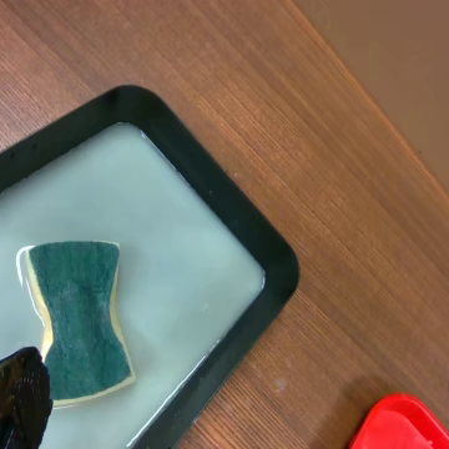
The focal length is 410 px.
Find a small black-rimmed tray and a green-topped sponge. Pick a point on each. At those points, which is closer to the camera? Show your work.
Small black-rimmed tray: pixel (112, 178), depth ≈ 29.1 cm
Green-topped sponge: pixel (72, 267), depth ≈ 23.3 cm
Comparison: 23.3 < 29.1
Answer: green-topped sponge
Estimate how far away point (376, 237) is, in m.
0.402
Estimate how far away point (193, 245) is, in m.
0.305
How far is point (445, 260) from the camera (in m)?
0.441
